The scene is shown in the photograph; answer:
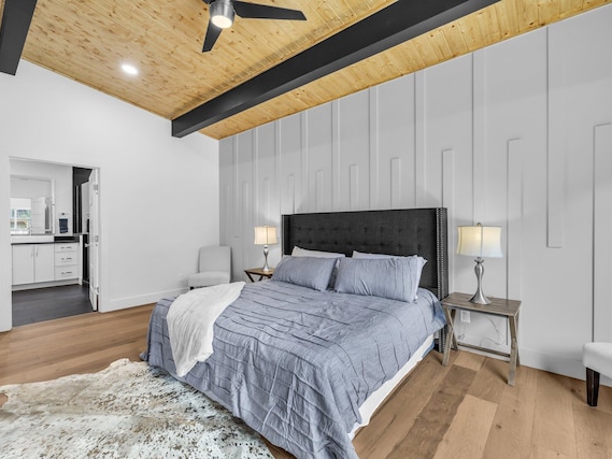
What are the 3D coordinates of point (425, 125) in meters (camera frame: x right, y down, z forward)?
(1.23, -1.08, 3.16)

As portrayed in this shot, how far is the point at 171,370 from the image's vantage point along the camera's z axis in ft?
7.59

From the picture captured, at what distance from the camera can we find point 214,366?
192 centimetres

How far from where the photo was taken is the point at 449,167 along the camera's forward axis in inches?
119

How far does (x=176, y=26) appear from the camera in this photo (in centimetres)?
291

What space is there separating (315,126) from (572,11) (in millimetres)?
2579

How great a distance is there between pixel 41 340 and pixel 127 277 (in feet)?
4.55

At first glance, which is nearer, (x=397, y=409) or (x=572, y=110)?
(x=397, y=409)

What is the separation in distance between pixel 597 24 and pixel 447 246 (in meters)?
2.04

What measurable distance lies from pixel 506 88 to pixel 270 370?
303 centimetres

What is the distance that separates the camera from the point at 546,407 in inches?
83.1

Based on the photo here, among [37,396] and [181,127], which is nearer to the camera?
[37,396]

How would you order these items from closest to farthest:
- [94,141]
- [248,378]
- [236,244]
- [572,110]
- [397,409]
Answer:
1. [248,378]
2. [397,409]
3. [572,110]
4. [94,141]
5. [236,244]

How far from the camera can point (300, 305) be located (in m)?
2.48

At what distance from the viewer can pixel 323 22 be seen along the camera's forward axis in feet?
8.72

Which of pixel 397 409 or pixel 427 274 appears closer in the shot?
pixel 397 409

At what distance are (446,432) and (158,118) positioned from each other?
538 centimetres

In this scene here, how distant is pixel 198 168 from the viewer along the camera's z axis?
5.35m

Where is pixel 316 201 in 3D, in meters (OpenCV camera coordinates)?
(0.14, -0.38, 4.10)

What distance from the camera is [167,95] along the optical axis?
4.20 meters

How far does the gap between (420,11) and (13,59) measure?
4235 mm

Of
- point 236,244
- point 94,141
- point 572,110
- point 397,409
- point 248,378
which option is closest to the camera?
point 248,378

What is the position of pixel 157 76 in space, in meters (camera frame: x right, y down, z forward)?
(-1.89, -1.94, 3.78)
